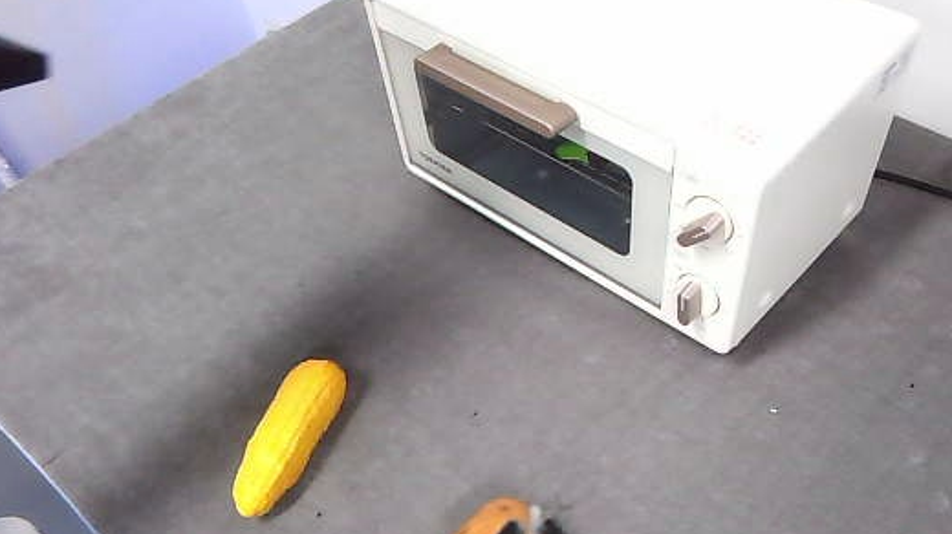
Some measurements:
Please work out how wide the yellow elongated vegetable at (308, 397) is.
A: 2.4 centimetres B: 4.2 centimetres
B
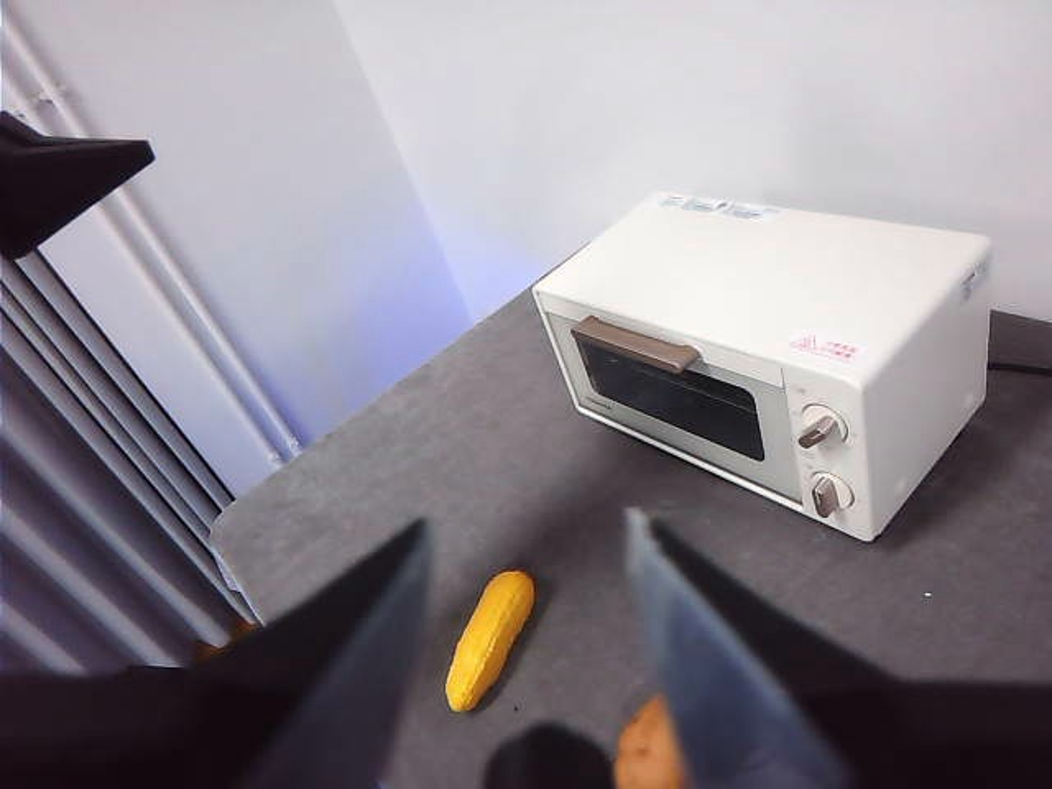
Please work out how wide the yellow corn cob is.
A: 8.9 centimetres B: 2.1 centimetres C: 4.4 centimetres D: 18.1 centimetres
C
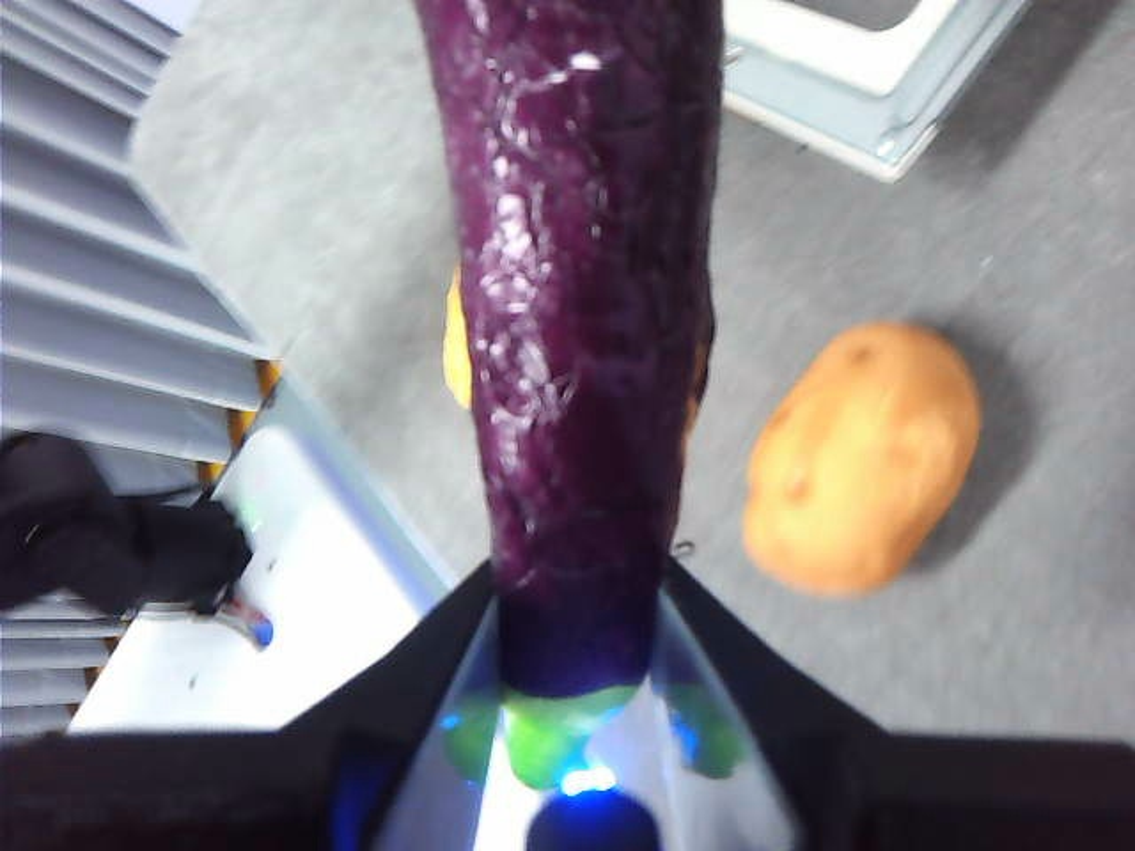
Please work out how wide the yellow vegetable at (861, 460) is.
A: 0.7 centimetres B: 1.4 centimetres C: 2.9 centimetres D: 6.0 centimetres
D
